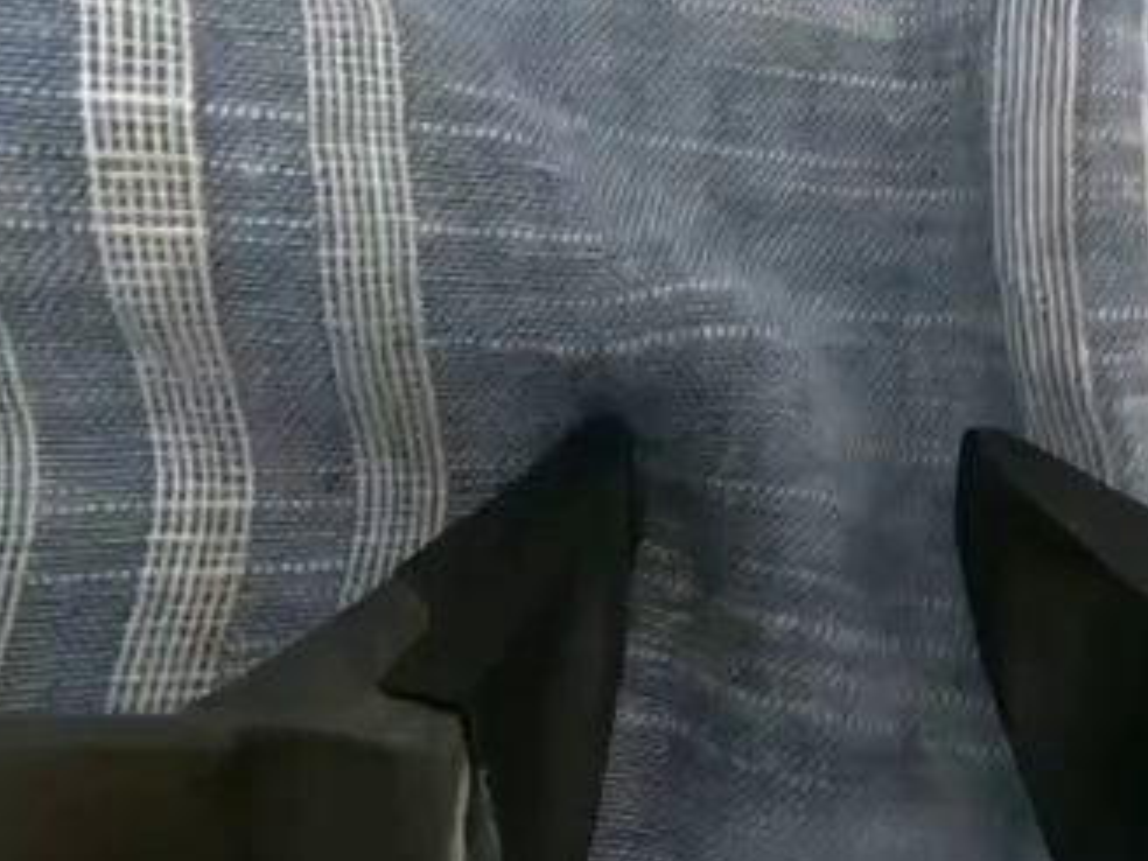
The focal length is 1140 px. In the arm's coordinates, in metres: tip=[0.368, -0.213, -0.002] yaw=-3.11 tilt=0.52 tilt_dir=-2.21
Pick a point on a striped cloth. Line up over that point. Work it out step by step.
Striped cloth: pixel (47, 141)
Spot straight below the gripper: (786, 489)
Offset right in the picture ≈ -0.063 m
Offset up in the picture ≈ 0.029 m
Picture right, in the arm's axes = (cos(yaw), sin(yaw)) = (cos(-3.11), sin(-3.11)) = (-1.000, -0.032)
Picture up, in the arm's axes = (-sin(yaw), cos(yaw)) = (0.032, -1.000)
Move = offset right * picture right + offset up * picture up = -0.063 * (-1.000, -0.032) + 0.029 * (0.032, -1.000) = (0.064, -0.027) m
New position = tip + move = (0.368, -0.213) + (0.064, -0.027) = (0.432, -0.240) m
Length of the move = sqrt(0.064^2 + (-0.027)^2) = 0.069 m
Lined up before moving (within 0.02 m)? 0.069 >= 0.02, so no
